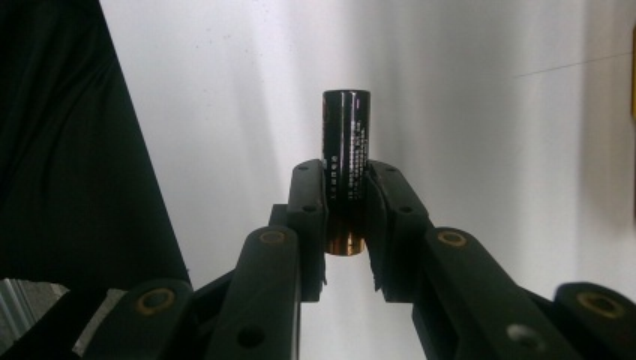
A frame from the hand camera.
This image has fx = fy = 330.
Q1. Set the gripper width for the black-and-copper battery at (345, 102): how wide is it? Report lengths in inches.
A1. Around 0.5 inches.

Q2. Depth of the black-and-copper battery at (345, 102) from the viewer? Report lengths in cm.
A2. Around 9.8 centimeters.

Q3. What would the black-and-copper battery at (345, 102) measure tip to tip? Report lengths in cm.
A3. Around 5.3 centimeters.

